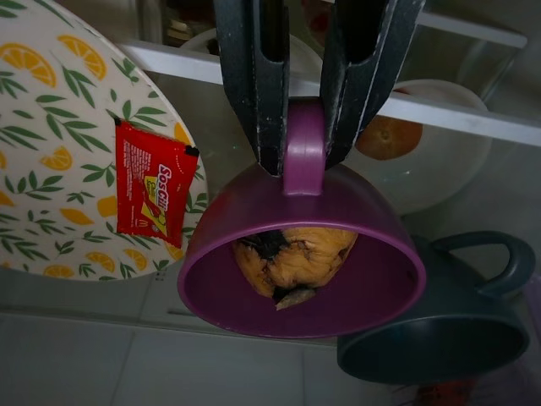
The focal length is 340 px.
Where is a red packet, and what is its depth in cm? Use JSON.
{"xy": [156, 165], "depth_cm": 16.9}
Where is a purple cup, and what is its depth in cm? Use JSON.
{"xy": [222, 293], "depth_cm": 16.2}
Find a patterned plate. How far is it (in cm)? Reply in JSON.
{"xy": [66, 79], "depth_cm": 14.1}
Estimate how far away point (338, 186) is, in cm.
10.6
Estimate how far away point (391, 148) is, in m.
0.338
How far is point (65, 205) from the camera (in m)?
0.203
